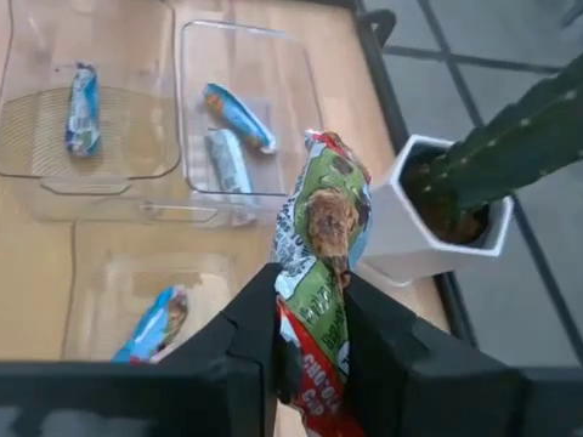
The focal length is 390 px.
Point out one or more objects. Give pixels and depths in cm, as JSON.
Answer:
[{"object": "brownish-green bar", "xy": [323, 225], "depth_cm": 10.0}]

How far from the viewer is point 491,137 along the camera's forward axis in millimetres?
315

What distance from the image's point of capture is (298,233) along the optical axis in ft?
0.337

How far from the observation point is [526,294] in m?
1.710

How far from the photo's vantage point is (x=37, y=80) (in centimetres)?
46.6

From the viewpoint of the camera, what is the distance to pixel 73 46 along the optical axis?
19.89 inches

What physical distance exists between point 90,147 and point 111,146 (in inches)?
1.27

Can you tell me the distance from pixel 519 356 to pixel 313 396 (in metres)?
1.793

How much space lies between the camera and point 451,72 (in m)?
2.232

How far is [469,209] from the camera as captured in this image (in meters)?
0.368

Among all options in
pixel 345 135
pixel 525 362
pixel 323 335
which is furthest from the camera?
pixel 525 362

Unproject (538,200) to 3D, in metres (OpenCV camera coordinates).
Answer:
(1.209, -0.087, 1.985)

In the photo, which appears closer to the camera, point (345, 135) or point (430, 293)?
point (430, 293)

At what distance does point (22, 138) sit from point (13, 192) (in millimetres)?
71

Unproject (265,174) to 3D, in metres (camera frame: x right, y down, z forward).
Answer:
(-0.035, -0.058, 0.512)

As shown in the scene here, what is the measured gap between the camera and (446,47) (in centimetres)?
232.2

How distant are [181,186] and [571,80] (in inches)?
11.87

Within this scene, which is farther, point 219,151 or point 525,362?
point 525,362
